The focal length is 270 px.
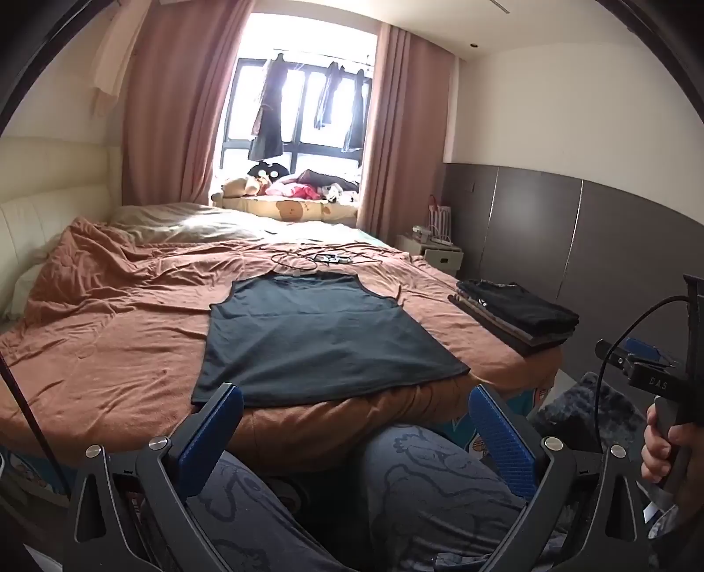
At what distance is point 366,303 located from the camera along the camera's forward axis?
2.481 ft

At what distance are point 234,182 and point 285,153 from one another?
780 mm

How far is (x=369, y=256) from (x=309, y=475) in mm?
970

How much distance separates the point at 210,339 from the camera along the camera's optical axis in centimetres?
48.8

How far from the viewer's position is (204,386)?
1.190 feet

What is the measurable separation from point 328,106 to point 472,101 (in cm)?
125.6

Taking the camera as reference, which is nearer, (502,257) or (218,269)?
(218,269)

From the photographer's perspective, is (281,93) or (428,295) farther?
(281,93)

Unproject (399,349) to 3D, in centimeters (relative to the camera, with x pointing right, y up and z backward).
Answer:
(9.8, -9.3, -55.2)

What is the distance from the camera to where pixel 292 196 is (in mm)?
1919

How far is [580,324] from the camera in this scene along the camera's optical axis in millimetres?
1154

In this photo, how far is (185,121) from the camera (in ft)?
3.70

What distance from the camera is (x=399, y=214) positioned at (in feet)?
6.71

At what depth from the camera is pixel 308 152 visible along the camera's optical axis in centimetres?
223.3

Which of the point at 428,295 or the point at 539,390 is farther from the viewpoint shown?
the point at 428,295

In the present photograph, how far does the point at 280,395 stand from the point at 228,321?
27.6cm

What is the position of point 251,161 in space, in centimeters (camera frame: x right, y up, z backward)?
(-90.8, 127.6, -205.4)

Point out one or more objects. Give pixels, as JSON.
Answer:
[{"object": "brown bedcover", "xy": [110, 335]}]
